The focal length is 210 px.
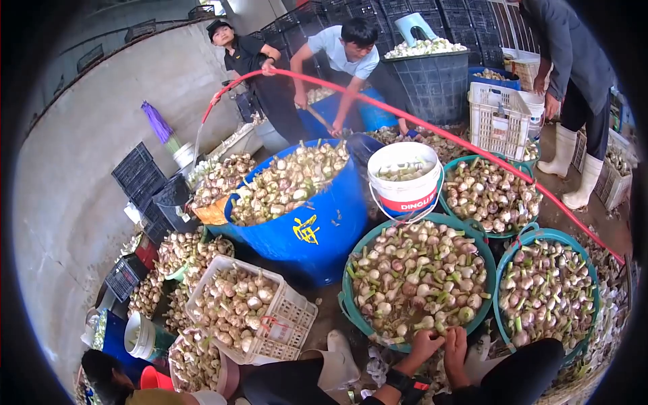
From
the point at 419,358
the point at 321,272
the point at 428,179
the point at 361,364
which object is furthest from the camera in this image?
the point at 321,272

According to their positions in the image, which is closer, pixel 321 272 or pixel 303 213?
pixel 303 213

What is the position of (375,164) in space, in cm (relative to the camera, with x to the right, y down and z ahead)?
(20.3, -22.3, 89.5)

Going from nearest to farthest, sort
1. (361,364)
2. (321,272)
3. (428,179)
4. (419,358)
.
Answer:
(419,358), (361,364), (428,179), (321,272)

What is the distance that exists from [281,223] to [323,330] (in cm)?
46.6

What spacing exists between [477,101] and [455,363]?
59.83 inches

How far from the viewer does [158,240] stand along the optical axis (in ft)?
4.782

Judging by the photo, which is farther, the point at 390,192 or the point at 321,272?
the point at 321,272

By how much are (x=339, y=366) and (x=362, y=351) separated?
0.200m

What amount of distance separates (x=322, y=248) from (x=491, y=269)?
608mm

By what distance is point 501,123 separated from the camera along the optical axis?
0.691 metres

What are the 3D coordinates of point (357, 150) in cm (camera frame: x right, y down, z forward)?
(18.4, -43.0, 135.1)

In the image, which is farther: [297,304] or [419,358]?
[297,304]

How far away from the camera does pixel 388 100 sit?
1572 mm

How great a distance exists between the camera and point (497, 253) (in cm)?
71.4

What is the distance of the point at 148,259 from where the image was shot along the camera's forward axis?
1.314m

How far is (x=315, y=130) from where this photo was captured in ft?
4.381

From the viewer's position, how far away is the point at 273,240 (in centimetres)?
70.9

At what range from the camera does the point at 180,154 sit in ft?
5.209

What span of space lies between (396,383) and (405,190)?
635 millimetres

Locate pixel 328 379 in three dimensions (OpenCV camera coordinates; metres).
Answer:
(-0.002, 0.428, 0.419)

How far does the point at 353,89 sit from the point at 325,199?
0.871 meters

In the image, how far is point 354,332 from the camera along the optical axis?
2.328 ft
